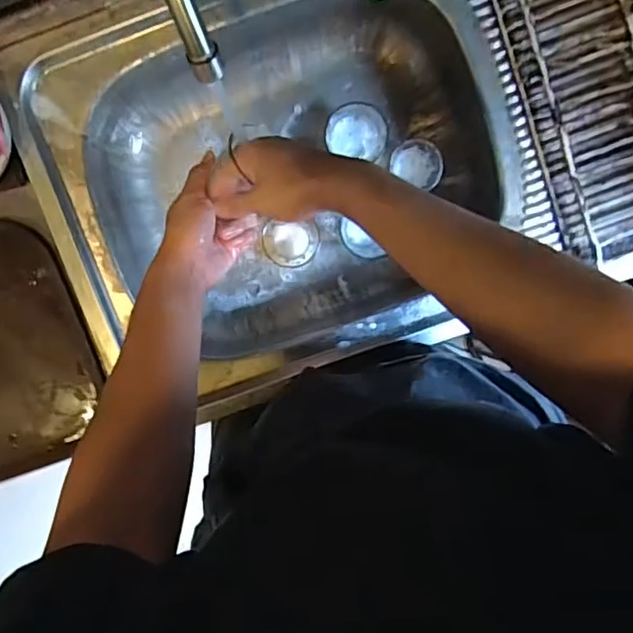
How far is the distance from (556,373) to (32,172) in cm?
57.8

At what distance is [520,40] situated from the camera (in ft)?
2.113

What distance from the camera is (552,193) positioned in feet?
2.225

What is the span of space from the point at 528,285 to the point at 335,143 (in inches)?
16.49

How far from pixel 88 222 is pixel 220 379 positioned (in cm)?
24.4

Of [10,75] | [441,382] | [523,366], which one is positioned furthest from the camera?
[10,75]

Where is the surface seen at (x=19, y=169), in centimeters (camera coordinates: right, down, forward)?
(-34.6, -17.2, 63.3)

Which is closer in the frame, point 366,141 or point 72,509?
point 72,509

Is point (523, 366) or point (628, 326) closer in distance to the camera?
point (628, 326)

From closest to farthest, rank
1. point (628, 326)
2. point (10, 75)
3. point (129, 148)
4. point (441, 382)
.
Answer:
point (628, 326), point (441, 382), point (10, 75), point (129, 148)

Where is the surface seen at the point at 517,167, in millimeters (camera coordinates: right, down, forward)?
(227, -171, 676)

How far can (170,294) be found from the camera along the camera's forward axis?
49.8cm

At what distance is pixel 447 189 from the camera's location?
30.97 inches

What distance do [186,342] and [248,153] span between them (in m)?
0.177

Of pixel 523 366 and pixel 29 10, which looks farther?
pixel 29 10

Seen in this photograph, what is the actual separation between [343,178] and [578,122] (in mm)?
355

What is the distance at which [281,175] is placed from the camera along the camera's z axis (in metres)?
0.471

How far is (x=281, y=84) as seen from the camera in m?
0.761

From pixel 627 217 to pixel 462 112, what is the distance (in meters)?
0.225

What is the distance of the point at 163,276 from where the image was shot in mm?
506

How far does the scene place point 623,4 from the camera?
0.637 metres

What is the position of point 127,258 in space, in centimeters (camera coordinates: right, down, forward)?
(-23.9, -7.4, 69.8)

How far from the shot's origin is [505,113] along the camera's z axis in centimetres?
66.8
